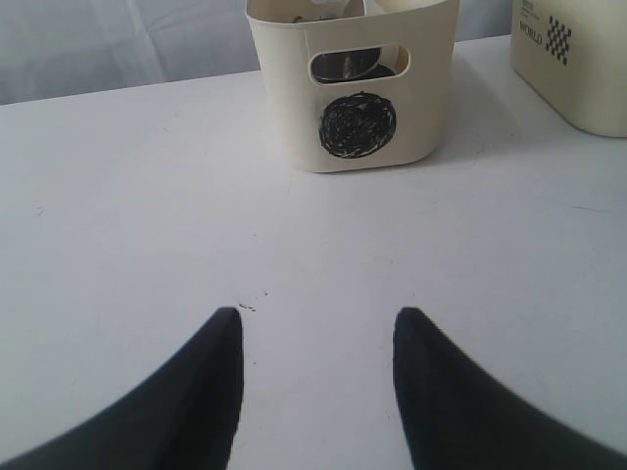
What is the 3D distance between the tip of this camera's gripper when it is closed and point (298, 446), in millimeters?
159

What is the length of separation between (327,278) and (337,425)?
0.109 meters

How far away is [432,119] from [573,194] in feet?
0.421

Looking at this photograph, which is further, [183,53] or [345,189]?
[183,53]

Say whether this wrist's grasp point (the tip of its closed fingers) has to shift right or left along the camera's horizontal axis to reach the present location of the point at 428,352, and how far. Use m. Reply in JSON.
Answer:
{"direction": "right", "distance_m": 0.023}

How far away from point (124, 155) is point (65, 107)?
0.210 meters

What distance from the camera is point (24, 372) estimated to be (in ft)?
1.008

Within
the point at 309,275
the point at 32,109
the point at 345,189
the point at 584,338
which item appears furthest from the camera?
the point at 32,109

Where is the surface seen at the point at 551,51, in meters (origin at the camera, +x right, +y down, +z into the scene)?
(0.235, -0.159, 0.480)

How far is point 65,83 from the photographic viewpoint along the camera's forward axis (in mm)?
755

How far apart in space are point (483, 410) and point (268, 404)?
21.6 cm

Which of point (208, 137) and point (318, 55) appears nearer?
point (318, 55)

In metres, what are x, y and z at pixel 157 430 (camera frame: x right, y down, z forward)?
(-0.023, 0.032, 0.073)

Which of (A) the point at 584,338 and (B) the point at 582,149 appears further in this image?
(B) the point at 582,149

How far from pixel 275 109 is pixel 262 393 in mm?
243

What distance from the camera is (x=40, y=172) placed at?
1.698 ft

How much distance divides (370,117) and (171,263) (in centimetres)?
20.0

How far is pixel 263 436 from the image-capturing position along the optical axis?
0.257 metres

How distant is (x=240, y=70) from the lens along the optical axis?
756 mm

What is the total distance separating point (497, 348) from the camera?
28.4cm

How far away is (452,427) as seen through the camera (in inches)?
3.60

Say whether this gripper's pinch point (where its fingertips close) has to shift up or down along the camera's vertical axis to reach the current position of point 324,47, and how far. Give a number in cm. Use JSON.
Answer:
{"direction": "up", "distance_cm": 15.6}

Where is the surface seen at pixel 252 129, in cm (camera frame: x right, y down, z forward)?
(-6.8, -9.5, 55.1)

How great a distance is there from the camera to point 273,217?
40.9cm

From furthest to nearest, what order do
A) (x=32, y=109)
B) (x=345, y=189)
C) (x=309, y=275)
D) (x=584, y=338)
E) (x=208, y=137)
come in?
(x=32, y=109), (x=208, y=137), (x=345, y=189), (x=309, y=275), (x=584, y=338)

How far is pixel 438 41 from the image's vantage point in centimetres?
37.2

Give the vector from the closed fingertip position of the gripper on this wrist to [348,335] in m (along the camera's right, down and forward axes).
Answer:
(0.021, 0.045, 0.183)
